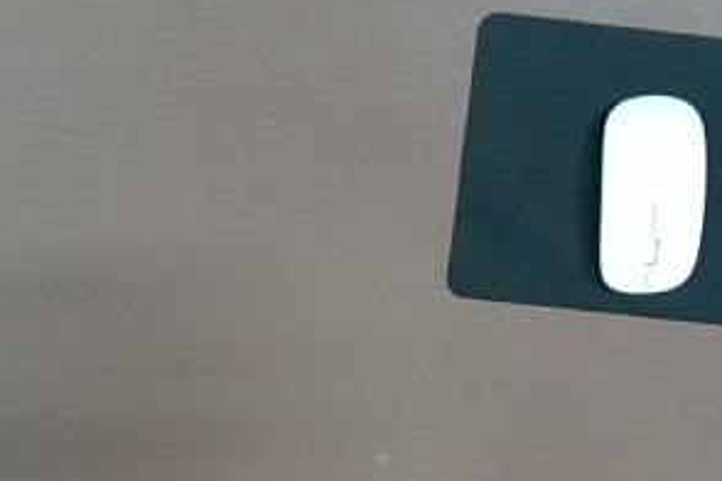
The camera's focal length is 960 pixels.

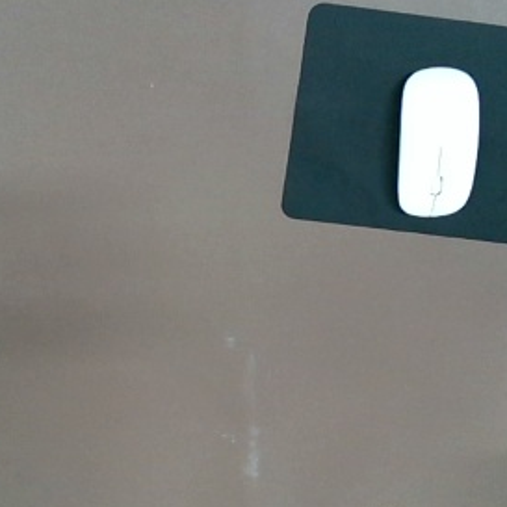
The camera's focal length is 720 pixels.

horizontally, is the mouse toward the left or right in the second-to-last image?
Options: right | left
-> right
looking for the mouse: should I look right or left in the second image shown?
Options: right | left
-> right
